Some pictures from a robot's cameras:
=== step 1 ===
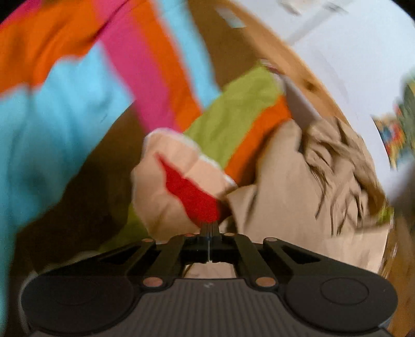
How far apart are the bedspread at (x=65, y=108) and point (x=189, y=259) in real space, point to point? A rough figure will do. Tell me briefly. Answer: Looks like 114 mm.
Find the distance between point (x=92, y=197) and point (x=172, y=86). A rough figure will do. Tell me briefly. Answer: Approximately 123 mm.
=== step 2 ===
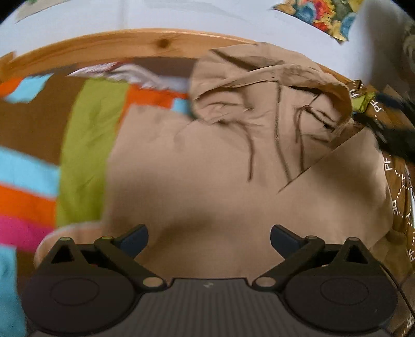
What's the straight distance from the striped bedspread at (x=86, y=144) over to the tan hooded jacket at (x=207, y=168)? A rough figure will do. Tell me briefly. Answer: About 184 mm, straight-line.
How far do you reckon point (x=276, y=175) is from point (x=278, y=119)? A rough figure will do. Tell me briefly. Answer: ~111 mm
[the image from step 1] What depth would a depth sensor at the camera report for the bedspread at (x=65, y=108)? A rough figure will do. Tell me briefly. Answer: Depth: 86 mm.
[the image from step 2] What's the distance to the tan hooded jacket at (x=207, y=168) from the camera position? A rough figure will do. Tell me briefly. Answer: Maybe 272 mm.
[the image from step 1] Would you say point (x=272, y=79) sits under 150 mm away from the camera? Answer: nope
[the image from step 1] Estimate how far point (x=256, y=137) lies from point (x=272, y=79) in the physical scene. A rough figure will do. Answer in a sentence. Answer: They're about 127 mm apart.
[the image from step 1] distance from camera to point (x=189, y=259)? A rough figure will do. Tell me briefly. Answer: 93 mm, roughly.
